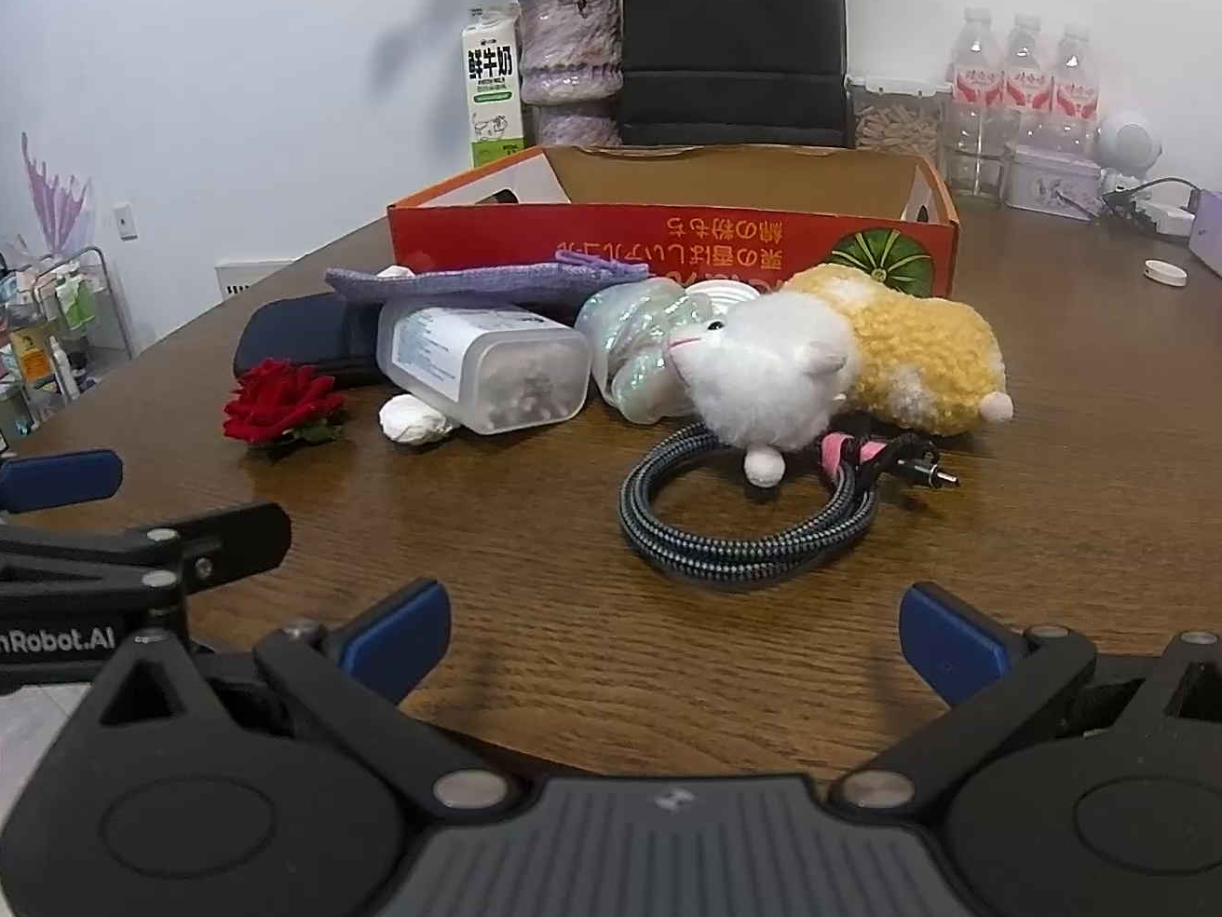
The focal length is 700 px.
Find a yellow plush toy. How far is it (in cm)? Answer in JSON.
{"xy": [932, 369], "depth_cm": 25.2}
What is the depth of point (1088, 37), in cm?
63.1
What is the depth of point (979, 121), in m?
0.669
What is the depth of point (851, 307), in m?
0.263
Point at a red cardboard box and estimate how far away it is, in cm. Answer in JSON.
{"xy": [756, 213], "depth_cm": 33.7}
